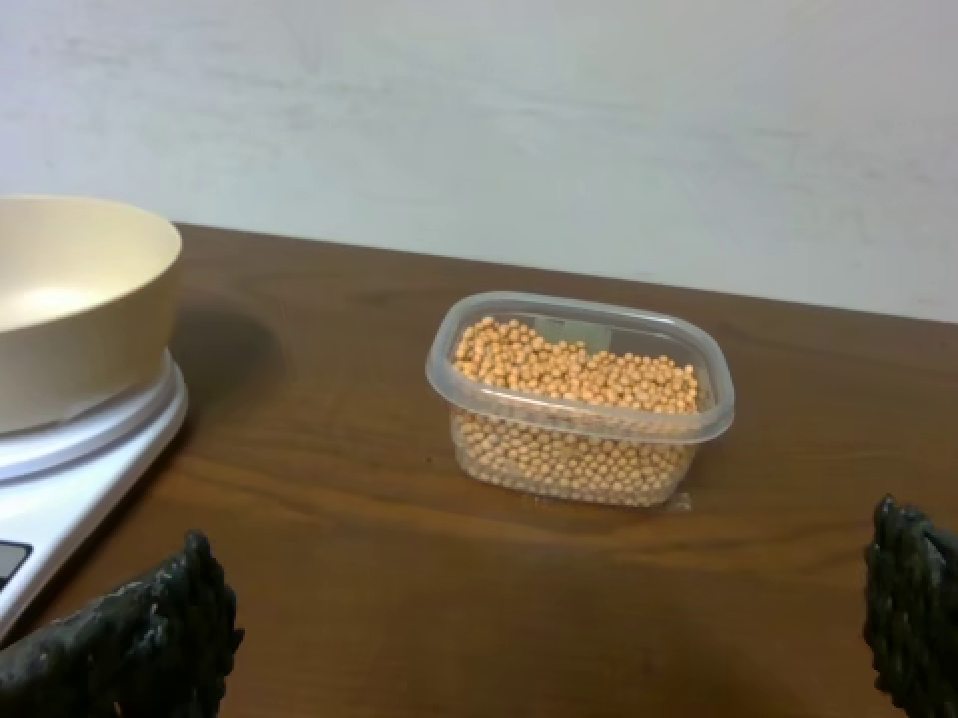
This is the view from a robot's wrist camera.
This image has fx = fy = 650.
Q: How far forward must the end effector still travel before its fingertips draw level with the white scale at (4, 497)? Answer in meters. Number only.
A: 0.157
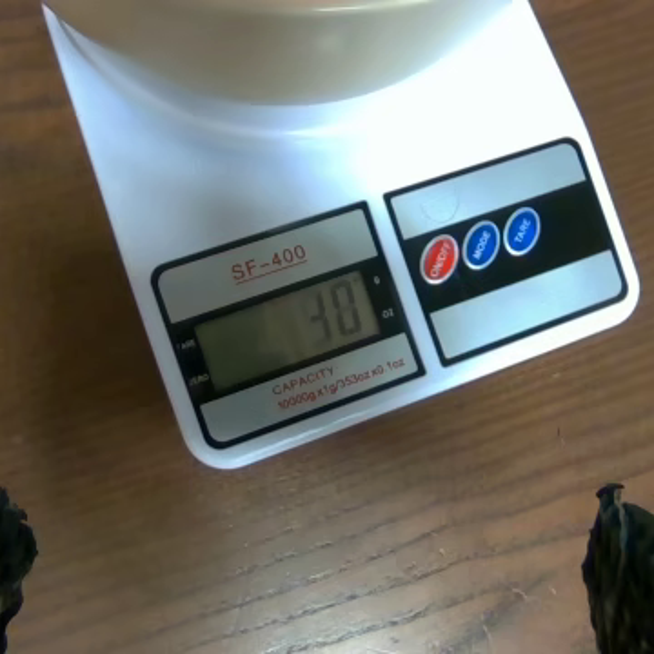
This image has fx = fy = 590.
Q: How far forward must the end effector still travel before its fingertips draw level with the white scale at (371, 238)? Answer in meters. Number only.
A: 0.098
